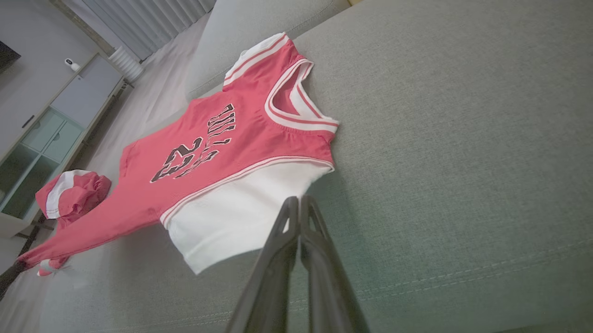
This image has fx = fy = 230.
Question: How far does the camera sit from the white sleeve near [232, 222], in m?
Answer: 0.189m.

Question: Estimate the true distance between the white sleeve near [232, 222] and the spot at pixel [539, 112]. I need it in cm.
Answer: 26.6cm.

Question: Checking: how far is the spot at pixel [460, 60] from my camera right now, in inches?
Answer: 9.0in.

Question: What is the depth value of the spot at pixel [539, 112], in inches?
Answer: 6.9in.

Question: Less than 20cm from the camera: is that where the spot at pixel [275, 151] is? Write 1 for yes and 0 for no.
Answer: 0

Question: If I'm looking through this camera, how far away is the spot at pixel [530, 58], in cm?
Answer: 19.6cm.

